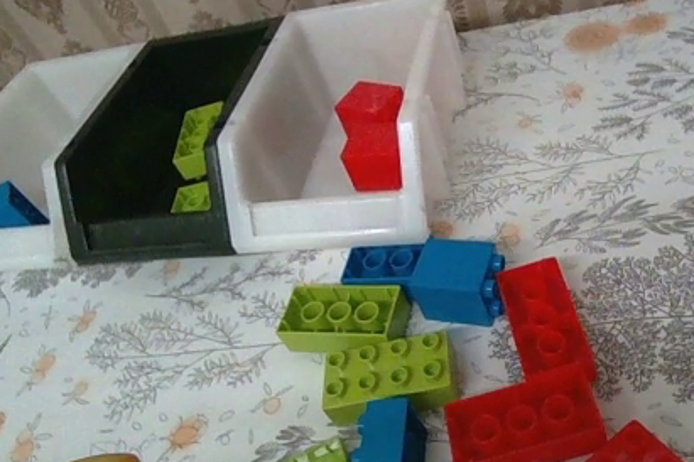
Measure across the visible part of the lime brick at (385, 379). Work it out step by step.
Physical span: about 6.4 cm
Opposite edges: (325, 392), (454, 366)
Span in the image = sqrt((454 - 325)^2 + (392 - 366)^2) = 132 px
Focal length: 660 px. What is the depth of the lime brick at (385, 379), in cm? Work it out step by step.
Distance from the camera = focal length * physical span / span in the image = 660 * 6.4 / 132 = 32.0 cm
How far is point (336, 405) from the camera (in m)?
0.311
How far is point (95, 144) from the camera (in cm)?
43.5
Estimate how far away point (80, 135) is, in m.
0.431
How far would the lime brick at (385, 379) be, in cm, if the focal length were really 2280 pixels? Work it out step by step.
Distance from the camera = focal length * physical span / span in the image = 2280 * 6.4 / 132 = 110.5 cm
